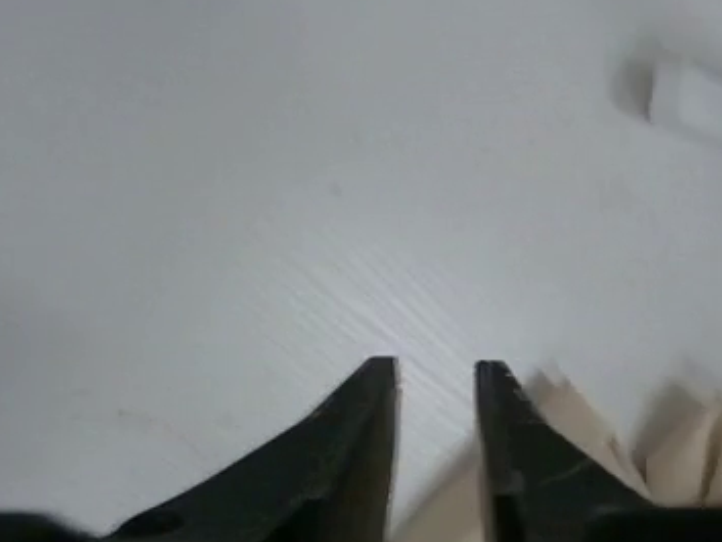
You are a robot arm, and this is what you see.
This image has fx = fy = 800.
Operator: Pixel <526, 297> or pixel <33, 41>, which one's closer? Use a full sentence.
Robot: Between pixel <33, 41> and pixel <526, 297>, the one closer to the camera is pixel <33, 41>.
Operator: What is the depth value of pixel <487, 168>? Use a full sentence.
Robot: The range from the camera to pixel <487, 168> is 36.9 centimetres.
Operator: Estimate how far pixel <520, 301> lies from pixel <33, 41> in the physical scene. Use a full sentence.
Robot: Pixel <520, 301> lies at a distance from pixel <33, 41> of about 22.5 centimetres.
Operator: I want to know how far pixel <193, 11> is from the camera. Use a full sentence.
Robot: From the viewpoint of this photo, pixel <193, 11> is 32.9 centimetres away.
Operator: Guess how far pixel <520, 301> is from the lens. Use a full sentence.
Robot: The depth at pixel <520, 301> is 37.3 centimetres.
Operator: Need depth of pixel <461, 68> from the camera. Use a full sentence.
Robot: The distance between the camera and pixel <461, 68> comes out to 36.6 centimetres.
